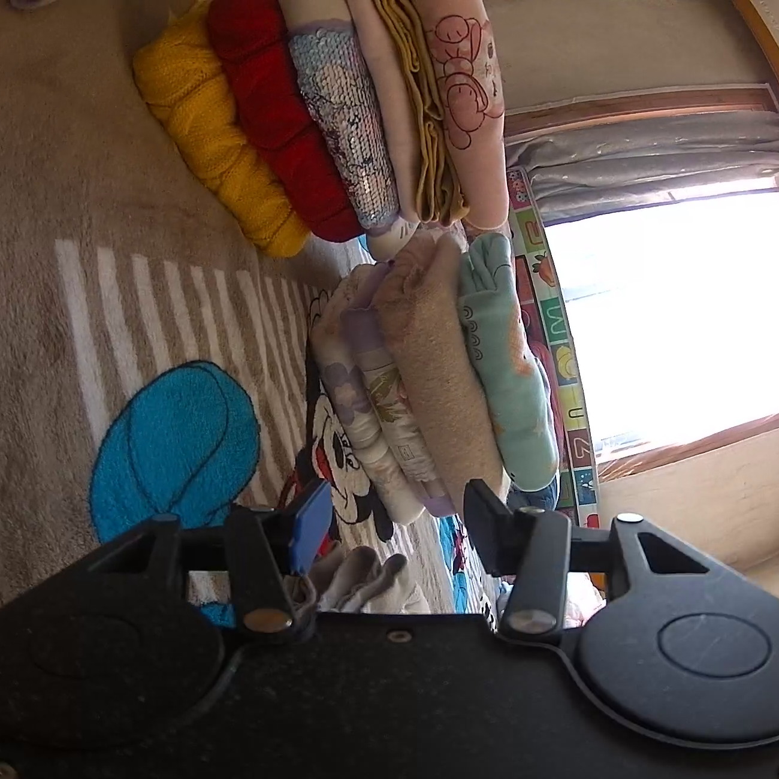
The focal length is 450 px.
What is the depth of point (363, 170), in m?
0.236
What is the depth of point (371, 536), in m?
0.374
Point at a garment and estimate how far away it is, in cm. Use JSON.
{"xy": [512, 380], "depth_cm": 33.0}
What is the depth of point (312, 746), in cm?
3.8
